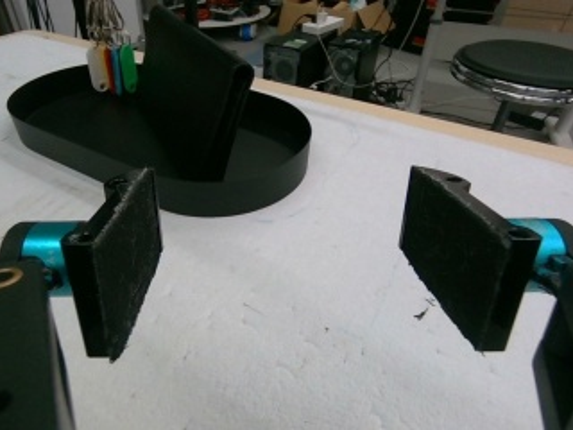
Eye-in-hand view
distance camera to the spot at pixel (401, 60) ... 2444mm.
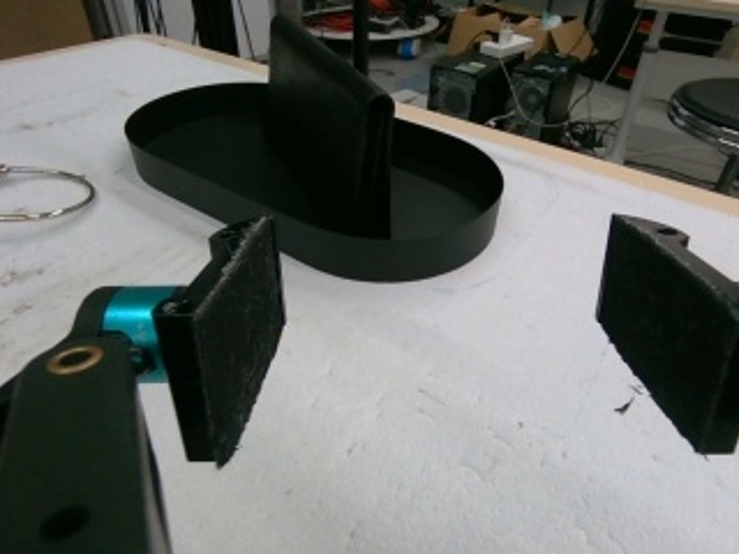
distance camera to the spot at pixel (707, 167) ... 1801mm.
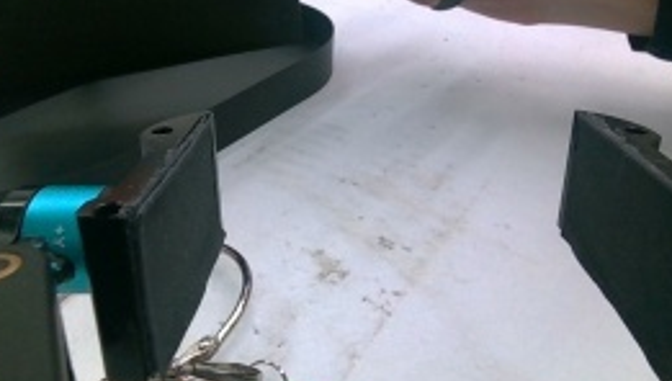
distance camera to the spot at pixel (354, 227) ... 270mm.
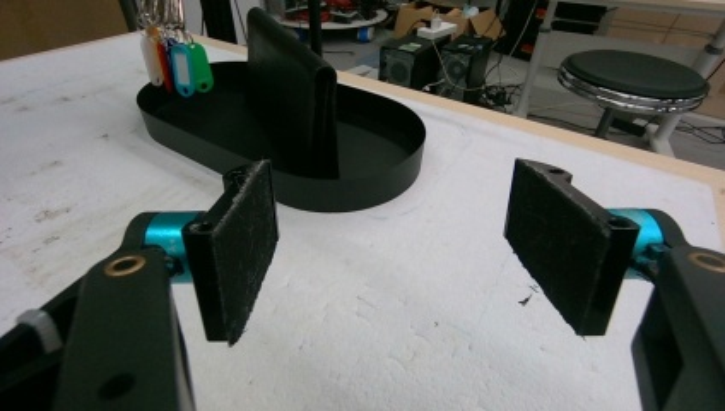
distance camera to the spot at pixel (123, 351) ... 52mm.
